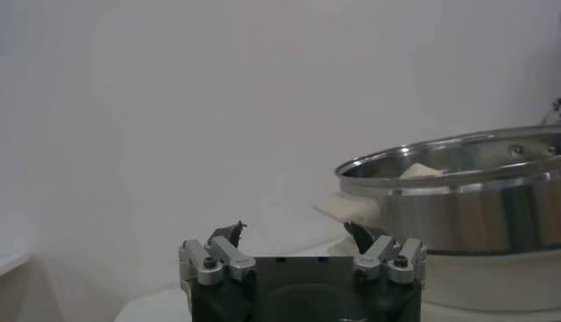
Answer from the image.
camera depth of pixel x=358, y=75: 70 centimetres.
est. distance pixel x=138, y=245 to pixel x=513, y=65: 106 centimetres.
straight-line distance pixel x=149, y=205 to pixel x=345, y=20: 63 centimetres.
camera range to pixel x=543, y=202: 23 centimetres.
pixel x=149, y=205 z distance from camera: 64 centimetres.
deeper of pixel x=138, y=245 and pixel x=513, y=65: Pixel x=513, y=65.
